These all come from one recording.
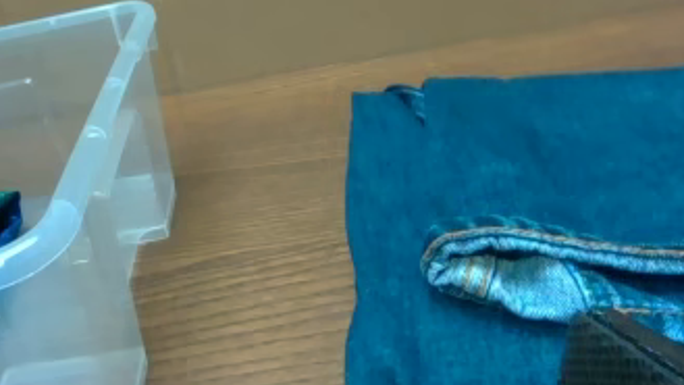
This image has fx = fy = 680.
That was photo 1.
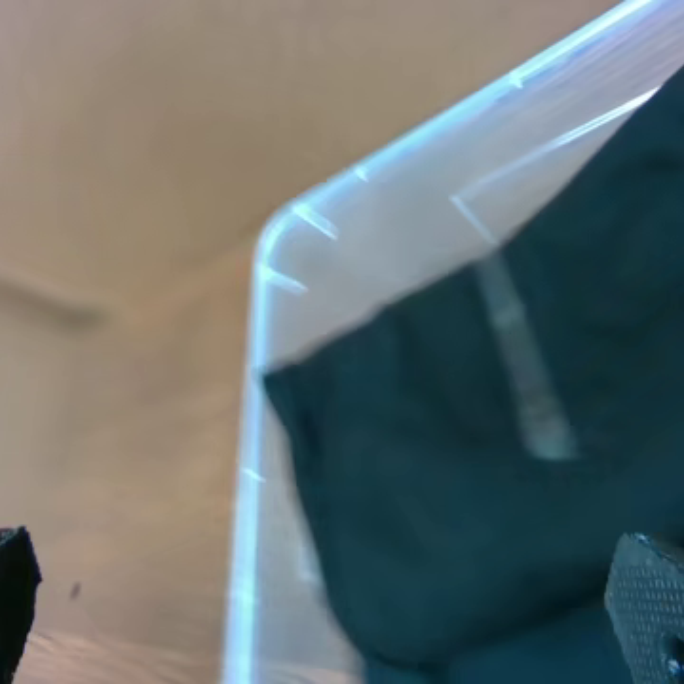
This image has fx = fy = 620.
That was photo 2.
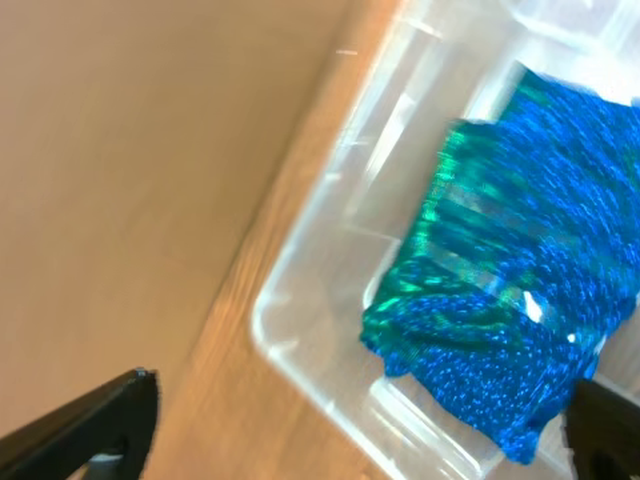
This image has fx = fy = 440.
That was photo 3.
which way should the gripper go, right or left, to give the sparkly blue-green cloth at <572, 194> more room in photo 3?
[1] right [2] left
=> [2]
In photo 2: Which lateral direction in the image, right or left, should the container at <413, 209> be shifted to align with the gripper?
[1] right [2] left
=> [2]
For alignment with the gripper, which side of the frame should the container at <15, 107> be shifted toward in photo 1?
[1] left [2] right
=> [2]
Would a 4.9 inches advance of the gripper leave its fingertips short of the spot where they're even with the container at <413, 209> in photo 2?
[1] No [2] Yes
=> [2]
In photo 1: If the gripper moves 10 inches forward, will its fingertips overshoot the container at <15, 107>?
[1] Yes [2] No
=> [2]
